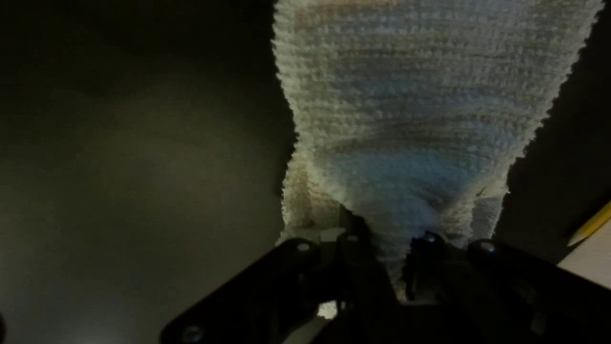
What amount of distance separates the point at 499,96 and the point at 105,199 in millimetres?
195

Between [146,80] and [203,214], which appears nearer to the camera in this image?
[146,80]

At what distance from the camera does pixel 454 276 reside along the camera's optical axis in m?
0.094

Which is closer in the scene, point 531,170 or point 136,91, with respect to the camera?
point 136,91

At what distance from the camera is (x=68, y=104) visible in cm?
15.4

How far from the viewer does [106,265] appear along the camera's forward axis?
0.221 m

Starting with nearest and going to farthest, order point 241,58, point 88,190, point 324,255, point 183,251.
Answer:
1. point 324,255
2. point 241,58
3. point 88,190
4. point 183,251

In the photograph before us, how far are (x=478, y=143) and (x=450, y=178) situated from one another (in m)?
0.018

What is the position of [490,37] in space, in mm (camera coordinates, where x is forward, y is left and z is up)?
(130, -68, 50)

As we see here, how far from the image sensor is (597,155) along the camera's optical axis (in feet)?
0.687

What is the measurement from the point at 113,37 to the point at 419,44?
0.118 metres

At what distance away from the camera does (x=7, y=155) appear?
0.167 meters

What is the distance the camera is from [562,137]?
0.199m

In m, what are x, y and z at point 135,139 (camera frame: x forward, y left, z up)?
(0.167, 0.082, 0.016)

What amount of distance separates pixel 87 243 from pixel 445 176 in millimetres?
201

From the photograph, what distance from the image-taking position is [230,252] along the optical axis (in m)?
0.226

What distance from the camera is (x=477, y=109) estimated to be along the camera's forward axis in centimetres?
13.7
